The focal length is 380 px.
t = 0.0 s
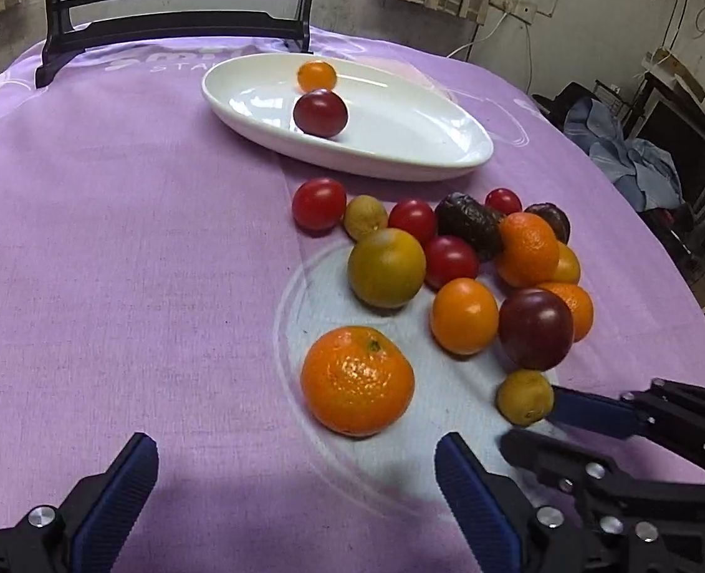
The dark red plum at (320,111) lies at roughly 26 cm from the camera.
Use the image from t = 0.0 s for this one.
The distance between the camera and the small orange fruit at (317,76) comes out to 33 cm.
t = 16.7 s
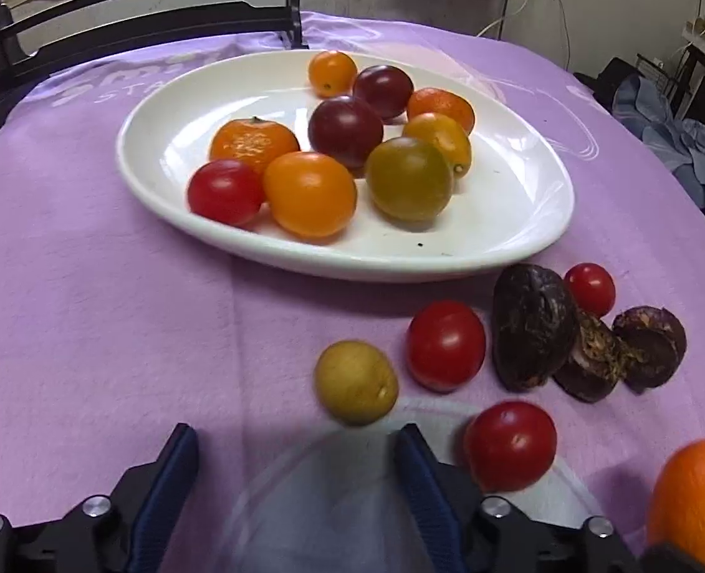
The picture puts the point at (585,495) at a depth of 12 cm.
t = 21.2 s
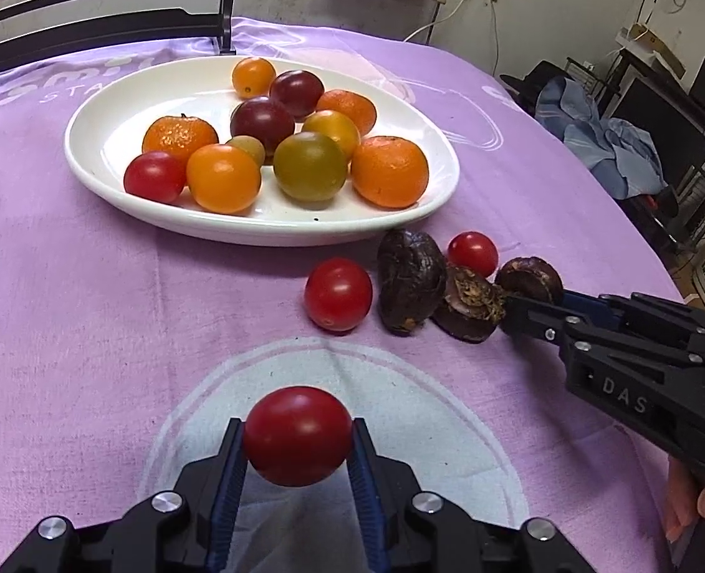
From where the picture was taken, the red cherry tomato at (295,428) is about 10 cm away.
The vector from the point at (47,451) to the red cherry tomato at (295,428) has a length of 10 cm.
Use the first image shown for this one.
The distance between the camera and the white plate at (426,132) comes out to 36 cm.
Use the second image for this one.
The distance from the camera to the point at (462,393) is 14 cm.
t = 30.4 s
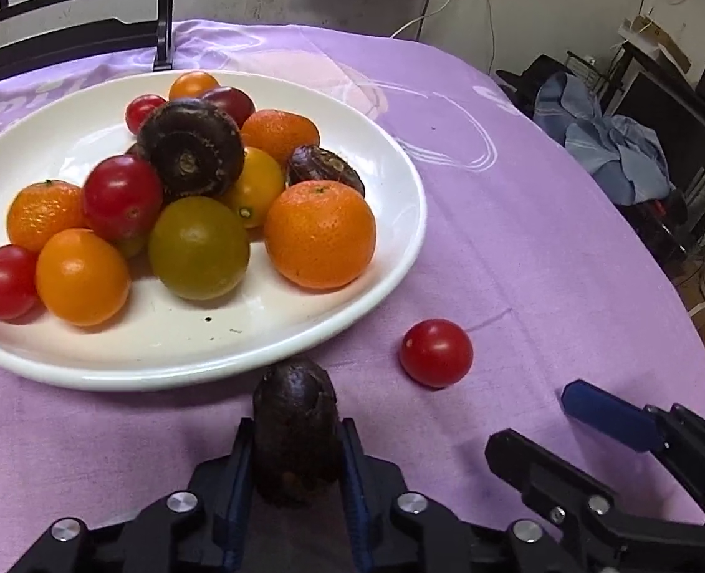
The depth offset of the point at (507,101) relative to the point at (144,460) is 35 cm.
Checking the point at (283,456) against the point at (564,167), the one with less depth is the point at (283,456).
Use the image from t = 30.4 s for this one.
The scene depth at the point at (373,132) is 23 cm.
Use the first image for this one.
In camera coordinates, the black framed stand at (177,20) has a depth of 39 cm.
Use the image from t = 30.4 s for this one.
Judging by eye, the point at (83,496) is 9 cm from the camera.
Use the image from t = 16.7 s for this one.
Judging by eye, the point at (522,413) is 11 cm from the camera.
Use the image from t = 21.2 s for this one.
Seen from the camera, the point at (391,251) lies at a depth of 17 cm.
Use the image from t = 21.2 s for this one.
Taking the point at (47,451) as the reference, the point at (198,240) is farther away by 8 cm.
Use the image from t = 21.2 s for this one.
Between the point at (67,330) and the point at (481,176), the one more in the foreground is the point at (67,330).
